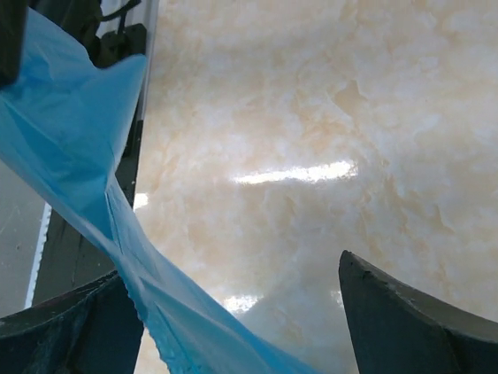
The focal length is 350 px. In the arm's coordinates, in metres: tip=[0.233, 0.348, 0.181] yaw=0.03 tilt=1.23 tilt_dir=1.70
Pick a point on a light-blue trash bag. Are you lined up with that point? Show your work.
Light-blue trash bag: at (57, 126)
Spot straight below the gripper: (303, 302)
Error right in the image ~ -0.026 m
Error up in the image ~ 0.020 m
Image right, in the arm's axes = (cos(yaw), sin(yaw)) = (cos(0.03), sin(0.03)) = (1.000, 0.030)
Image up, in the arm's axes = (-sin(yaw), cos(yaw)) = (-0.030, 1.000)
Move = error right * image right + error up * image up = -0.026 * (1.000, 0.030) + 0.020 * (-0.030, 1.000) = (-0.027, 0.019) m
New position = tip + move = (0.233, 0.348) + (-0.027, 0.019) = (0.206, 0.367) m
Length of the move = sqrt((-0.027)**2 + 0.019**2) = 0.033 m
Lined up (within 0.02 m)? 0.033 >= 0.02, so no
